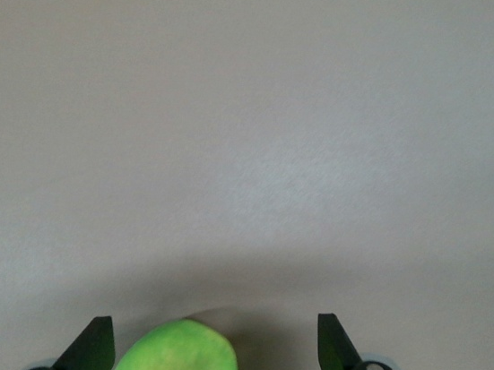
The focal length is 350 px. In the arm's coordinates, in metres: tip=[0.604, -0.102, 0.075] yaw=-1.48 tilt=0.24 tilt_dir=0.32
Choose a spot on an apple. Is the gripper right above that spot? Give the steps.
Apple: pixel (179, 366)
Spot straight below the gripper: (228, 294)
Error right in the image ~ -0.024 m
Error up in the image ~ -0.032 m
Image right, in the arm's axes = (cos(yaw), sin(yaw)) = (cos(-1.48), sin(-1.48)) = (0.091, -0.996)
Image up, in the arm's axes = (-sin(yaw), cos(yaw)) = (0.996, 0.091)
Move = error right * image right + error up * image up = -0.024 * (0.091, -0.996) + (-0.032) * (0.996, 0.091) = (-0.034, 0.021) m
Goal = tip + move = (0.604, -0.102) + (-0.034, 0.021) = (0.570, -0.081) m
Distance to move = sqrt((-0.034)**2 + 0.021**2) = 0.040 m
Lined up (within 0.02 m)? 0.040 >= 0.02, so no
